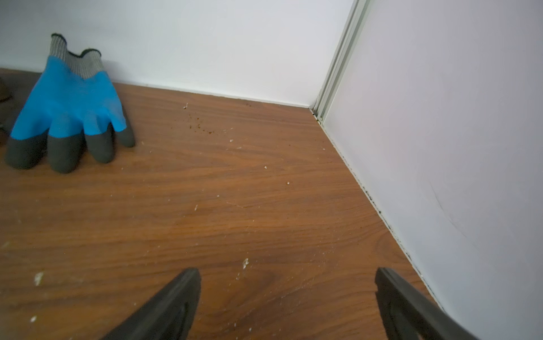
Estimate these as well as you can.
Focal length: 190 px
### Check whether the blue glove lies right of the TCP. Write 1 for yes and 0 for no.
0

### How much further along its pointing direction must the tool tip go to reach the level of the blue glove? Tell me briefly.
Roughly 207 mm ahead of the tips.

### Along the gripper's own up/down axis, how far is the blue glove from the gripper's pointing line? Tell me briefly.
Jog 43 mm up.

